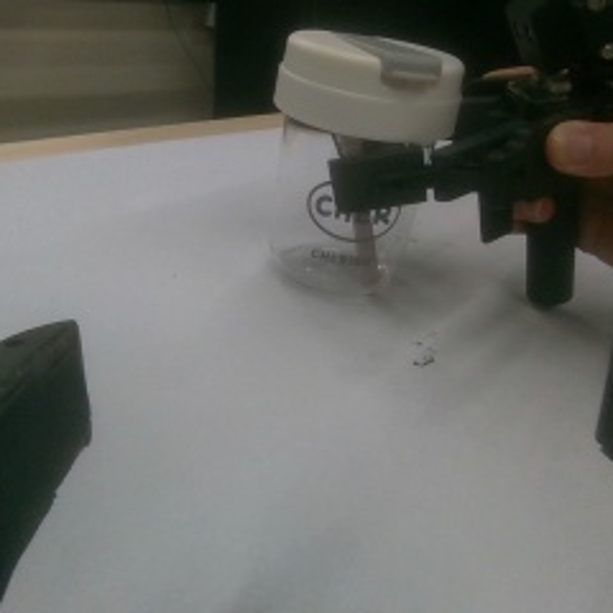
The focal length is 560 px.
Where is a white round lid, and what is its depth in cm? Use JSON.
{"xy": [371, 88], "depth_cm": 21.7}
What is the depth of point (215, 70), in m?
1.697
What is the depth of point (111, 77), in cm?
160.3
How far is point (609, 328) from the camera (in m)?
0.297
